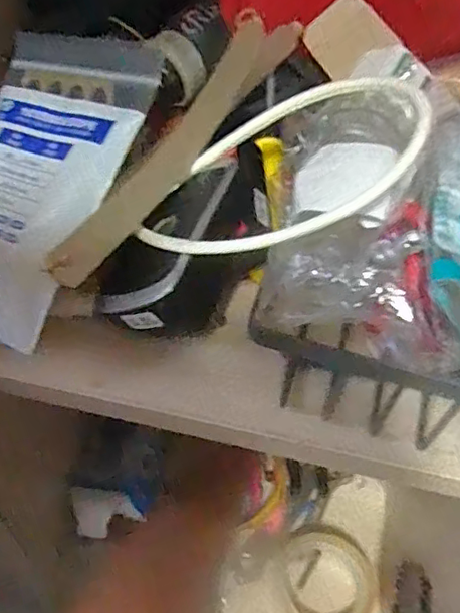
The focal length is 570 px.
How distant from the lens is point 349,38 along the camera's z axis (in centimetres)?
32.9

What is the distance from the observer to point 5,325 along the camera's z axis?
0.236m

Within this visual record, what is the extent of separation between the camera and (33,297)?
23.1 centimetres

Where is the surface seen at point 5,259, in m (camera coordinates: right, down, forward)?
(-0.095, -0.020, 0.233)

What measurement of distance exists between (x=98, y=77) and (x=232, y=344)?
136 mm

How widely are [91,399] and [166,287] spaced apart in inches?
2.73

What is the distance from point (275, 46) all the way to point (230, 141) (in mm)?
93

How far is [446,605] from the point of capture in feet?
2.012

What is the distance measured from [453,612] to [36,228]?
602 mm

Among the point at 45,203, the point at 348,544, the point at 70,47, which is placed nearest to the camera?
the point at 45,203

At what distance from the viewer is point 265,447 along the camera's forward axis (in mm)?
255

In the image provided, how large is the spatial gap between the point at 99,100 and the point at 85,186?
0.143ft

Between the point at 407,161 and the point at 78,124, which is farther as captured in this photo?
the point at 78,124

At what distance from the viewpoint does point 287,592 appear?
57.8 cm

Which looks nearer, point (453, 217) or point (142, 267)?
point (453, 217)

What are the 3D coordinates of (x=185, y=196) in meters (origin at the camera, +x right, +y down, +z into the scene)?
(-0.024, -0.055, 0.290)

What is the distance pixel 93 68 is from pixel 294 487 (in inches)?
20.42

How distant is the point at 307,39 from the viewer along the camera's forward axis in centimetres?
33.9

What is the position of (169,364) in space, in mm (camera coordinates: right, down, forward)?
(-30, 28, 273)

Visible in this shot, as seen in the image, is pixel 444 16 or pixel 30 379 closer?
pixel 30 379

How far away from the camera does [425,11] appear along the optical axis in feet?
1.122

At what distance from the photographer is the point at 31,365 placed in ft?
0.864

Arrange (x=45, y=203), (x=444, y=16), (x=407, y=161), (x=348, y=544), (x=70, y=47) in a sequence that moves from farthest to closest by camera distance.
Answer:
(x=348, y=544) > (x=444, y=16) > (x=70, y=47) > (x=45, y=203) > (x=407, y=161)
